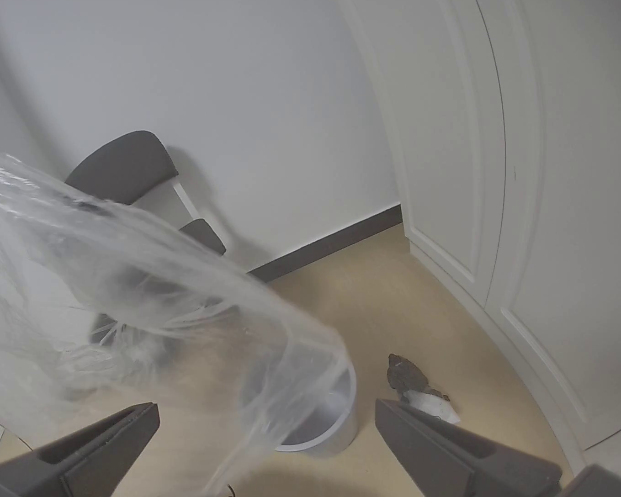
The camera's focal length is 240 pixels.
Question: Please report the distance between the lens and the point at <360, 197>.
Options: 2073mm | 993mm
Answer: 993mm

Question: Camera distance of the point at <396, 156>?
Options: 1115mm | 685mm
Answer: 685mm

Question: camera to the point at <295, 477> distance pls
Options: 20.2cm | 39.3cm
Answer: 39.3cm

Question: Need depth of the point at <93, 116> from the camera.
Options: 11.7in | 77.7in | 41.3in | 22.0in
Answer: 22.0in

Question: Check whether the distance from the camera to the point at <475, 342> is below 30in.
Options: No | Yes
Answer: Yes

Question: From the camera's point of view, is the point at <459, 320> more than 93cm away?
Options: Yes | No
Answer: No

